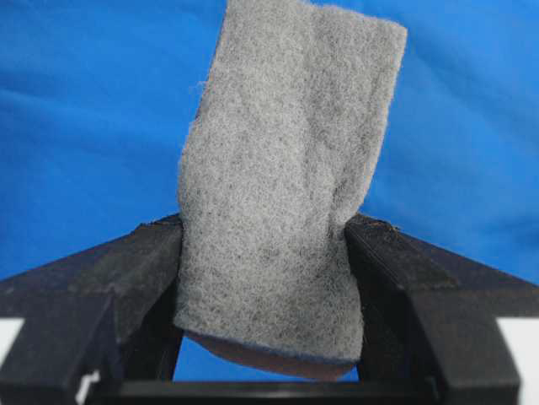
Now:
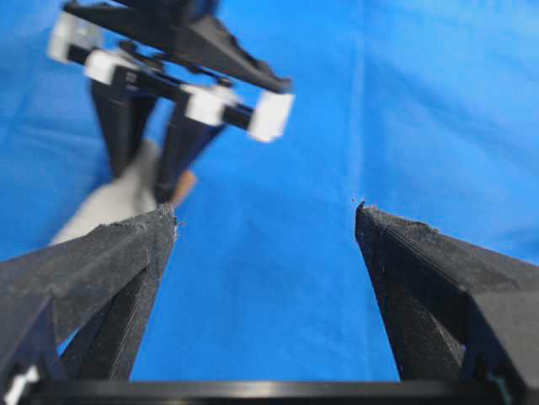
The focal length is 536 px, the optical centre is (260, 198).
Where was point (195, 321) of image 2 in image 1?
hidden
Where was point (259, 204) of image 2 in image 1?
hidden
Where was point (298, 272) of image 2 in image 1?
hidden
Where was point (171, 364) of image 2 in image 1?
hidden
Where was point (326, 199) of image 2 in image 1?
hidden
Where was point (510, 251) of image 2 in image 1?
[506, 244]
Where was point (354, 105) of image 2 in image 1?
hidden
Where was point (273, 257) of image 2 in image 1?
hidden
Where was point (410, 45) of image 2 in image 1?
out of view
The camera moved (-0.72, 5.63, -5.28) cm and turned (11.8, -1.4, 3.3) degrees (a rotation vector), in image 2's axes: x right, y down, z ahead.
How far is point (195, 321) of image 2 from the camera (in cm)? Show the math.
Match in image 1: hidden, so can't triangulate
Depth ≈ 34.5 cm
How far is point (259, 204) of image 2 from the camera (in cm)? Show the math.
Match in image 1: hidden, so can't triangulate
Depth ≈ 39.7 cm
